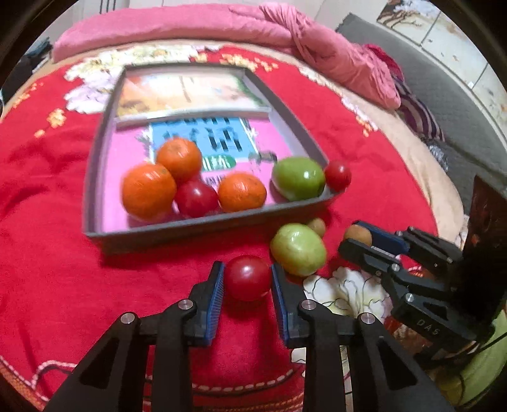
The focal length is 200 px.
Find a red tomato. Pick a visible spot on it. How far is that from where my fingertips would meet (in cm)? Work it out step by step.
Where the fingertips would meet: at (249, 267), depth ≈ 13.1 cm
Red tomato: at (247, 278), depth ≈ 10.7 cm
Forward = object depth - fingertip depth = 10.7 - 13.1 = -2.4 cm
Right of the fingertips ≈ -0.1 cm
Down from the fingertips ≈ 0.0 cm
Straight-line distance = sqrt(forward^2 + right^2 + down^2) = sqrt((-2.4)^2 + (-0.1)^2 + 0.0^2) = 2.4 cm
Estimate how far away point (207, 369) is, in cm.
10.4
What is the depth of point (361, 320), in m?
0.064
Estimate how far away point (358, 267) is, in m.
0.180
